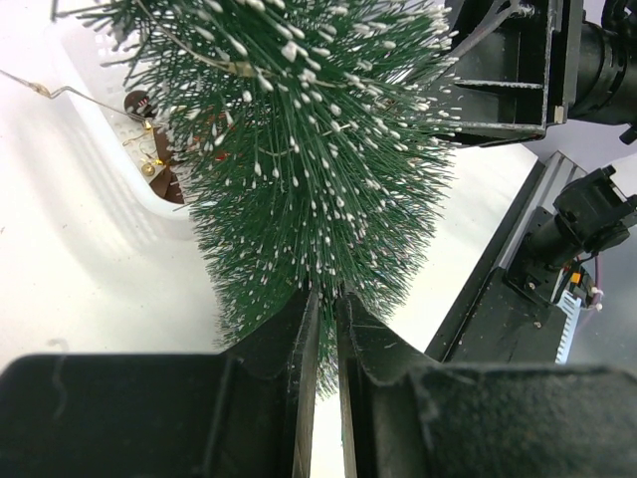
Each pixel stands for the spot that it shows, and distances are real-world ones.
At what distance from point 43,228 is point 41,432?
41.4 centimetres

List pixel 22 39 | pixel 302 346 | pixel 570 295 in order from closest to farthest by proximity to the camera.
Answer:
pixel 302 346 → pixel 22 39 → pixel 570 295

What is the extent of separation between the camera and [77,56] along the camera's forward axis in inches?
16.49

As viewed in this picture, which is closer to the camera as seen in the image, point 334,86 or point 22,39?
point 334,86

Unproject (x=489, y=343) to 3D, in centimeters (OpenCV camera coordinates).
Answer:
(19.8, 12.4, 46.3)

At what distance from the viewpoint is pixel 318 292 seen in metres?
0.138

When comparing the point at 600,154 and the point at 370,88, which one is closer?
the point at 370,88

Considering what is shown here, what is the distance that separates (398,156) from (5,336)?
1.141ft

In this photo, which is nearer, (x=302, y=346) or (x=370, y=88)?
(x=302, y=346)

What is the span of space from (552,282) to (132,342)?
53.4 centimetres

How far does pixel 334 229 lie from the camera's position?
132 millimetres

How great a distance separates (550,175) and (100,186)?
2.409ft

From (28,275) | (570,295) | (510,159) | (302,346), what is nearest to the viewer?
(302,346)

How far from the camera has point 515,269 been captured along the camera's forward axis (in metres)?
0.537

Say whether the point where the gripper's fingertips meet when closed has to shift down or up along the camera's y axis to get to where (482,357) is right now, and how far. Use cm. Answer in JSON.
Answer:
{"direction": "down", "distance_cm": 11.7}

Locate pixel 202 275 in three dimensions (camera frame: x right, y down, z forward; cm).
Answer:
(-12.2, 3.6, 39.3)

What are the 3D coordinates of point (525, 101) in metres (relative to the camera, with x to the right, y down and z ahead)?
(0.109, -0.075, 0.208)

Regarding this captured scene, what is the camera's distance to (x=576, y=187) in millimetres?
481

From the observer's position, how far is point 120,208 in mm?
401

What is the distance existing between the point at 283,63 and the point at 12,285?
1.163ft

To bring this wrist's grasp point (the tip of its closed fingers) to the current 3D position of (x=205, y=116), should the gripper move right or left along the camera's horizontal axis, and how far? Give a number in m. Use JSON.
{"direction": "left", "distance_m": 0.037}

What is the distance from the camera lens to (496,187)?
64.5cm

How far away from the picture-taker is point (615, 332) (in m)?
0.547

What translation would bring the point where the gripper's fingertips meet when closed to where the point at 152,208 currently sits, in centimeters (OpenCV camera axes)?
(-13.3, -4.3, 15.0)

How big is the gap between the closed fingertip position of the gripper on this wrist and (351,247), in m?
0.021

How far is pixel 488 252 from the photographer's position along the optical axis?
21.86 inches

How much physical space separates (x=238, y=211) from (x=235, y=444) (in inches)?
4.26
